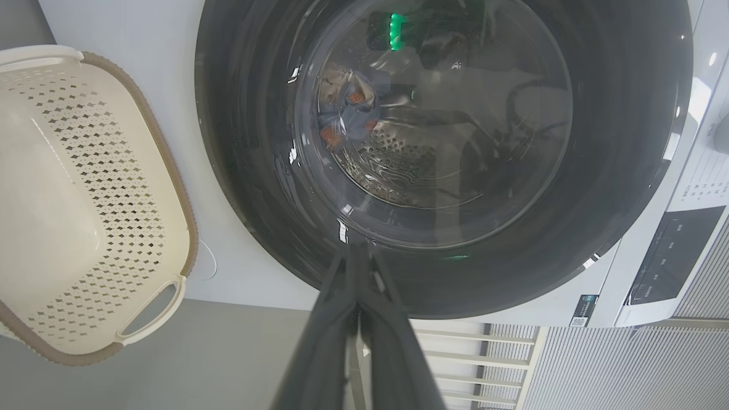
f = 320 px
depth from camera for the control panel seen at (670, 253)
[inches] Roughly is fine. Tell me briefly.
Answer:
About 14 inches.
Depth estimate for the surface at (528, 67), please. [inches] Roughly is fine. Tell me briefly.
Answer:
Roughly 12 inches.
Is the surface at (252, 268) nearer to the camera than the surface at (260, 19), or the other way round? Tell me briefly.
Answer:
The surface at (260, 19) is nearer the lens.
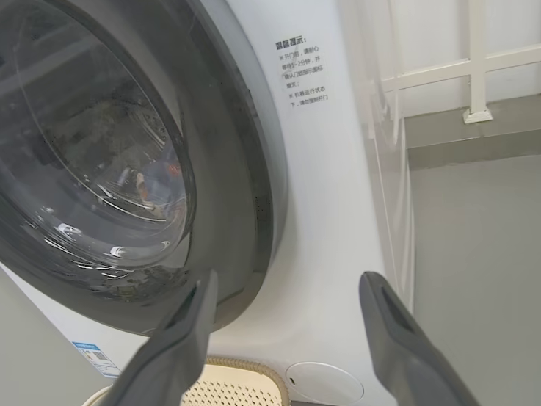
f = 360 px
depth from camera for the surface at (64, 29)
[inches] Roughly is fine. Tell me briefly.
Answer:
About 13 inches.
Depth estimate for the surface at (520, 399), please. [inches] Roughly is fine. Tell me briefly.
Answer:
Roughly 16 inches.
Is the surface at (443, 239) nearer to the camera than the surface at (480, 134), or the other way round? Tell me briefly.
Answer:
The surface at (443, 239) is nearer the lens.
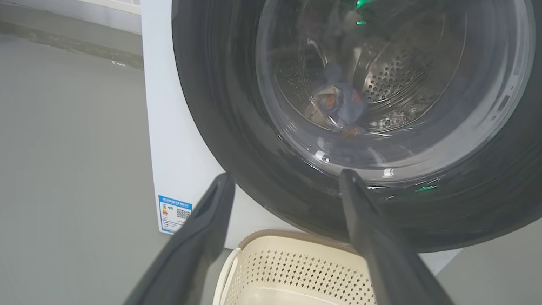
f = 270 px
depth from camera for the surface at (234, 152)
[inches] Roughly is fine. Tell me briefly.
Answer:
About 15 inches.
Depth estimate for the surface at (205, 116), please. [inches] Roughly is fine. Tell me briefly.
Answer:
Roughly 14 inches.
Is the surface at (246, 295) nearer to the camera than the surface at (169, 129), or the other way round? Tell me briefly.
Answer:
The surface at (169, 129) is nearer the lens.
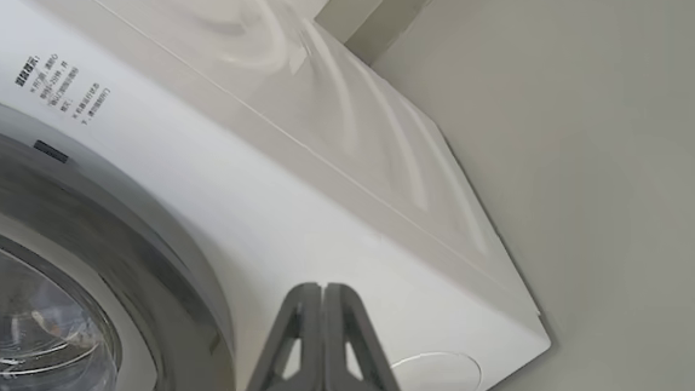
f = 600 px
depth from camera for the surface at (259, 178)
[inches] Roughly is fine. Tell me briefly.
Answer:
About 15 inches.
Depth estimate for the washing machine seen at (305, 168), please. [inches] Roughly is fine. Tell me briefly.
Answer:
Roughly 16 inches.
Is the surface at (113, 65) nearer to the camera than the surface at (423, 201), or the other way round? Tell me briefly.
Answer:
The surface at (113, 65) is nearer the lens.
